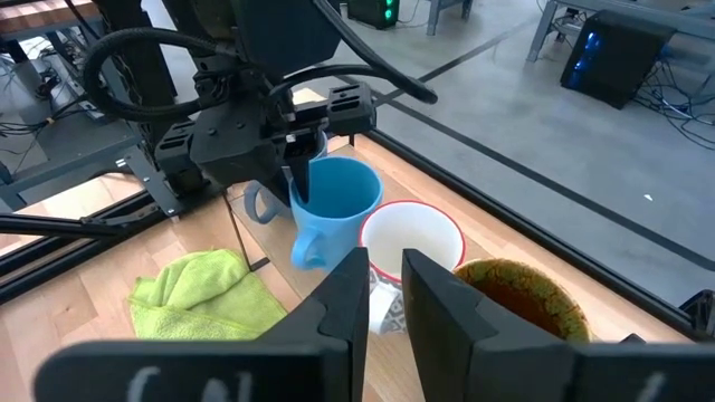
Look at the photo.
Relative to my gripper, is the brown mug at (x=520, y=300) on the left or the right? Right, judging by the image.
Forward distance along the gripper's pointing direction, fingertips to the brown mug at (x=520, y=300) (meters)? Around 0.134 meters to go.
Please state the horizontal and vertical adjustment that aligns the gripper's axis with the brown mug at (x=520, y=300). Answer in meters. Move the gripper 0.114 meters right and 0.113 meters down.
